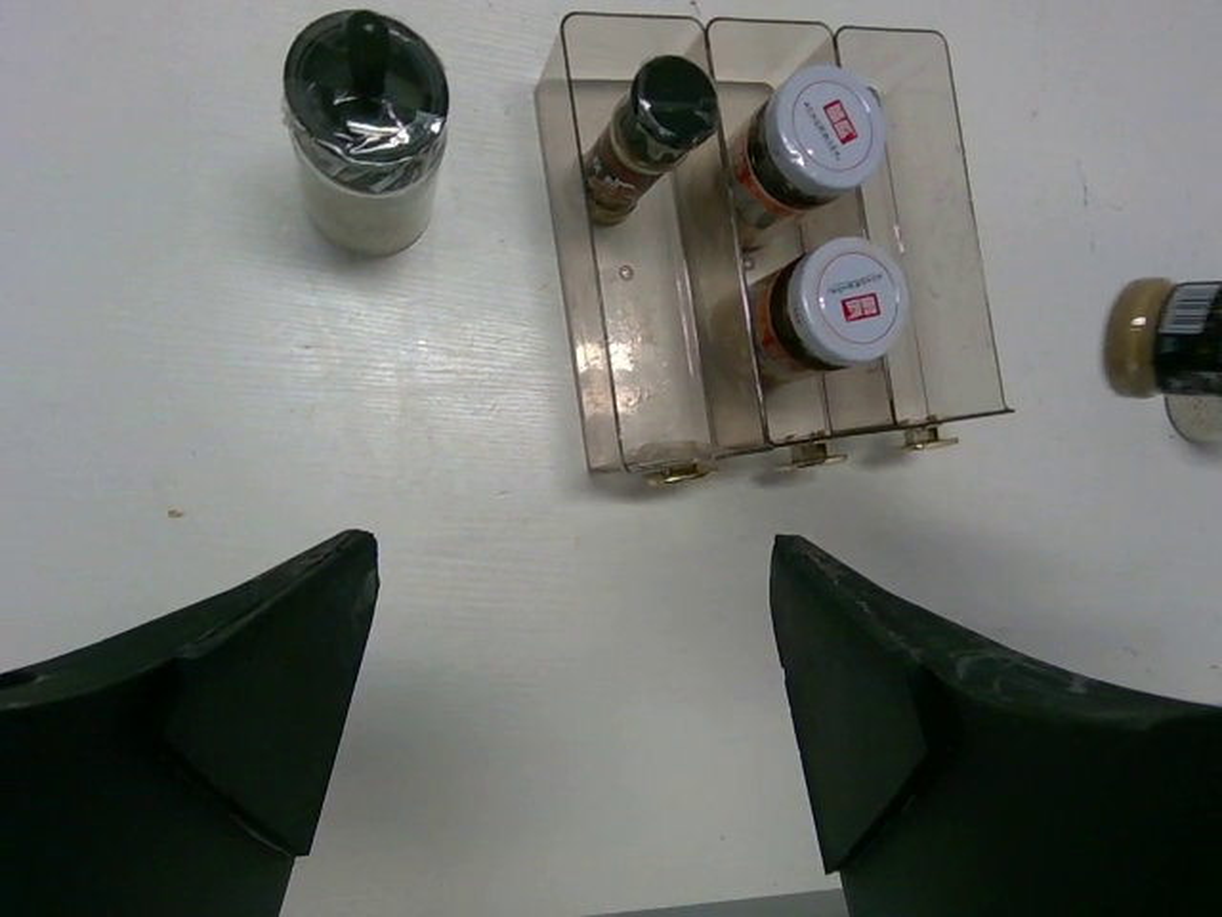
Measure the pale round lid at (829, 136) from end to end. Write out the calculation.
True size ≈ 6.1 cm
Endpoints: (798, 74), (855, 188)
Size in the image = √((855 − 798)² + (188 − 74)²) = 127 px
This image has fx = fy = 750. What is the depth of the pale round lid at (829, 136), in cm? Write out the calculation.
Depth = focal length × true size / size in the image = 750 × 6.1 / 127 = 36.0 cm
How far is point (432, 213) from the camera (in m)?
0.399
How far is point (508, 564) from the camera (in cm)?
40.2
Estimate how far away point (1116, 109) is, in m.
0.549
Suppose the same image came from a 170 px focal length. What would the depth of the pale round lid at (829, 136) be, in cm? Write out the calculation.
Depth = focal length × true size / size in the image = 170 × 6.1 / 127 = 8.2 cm
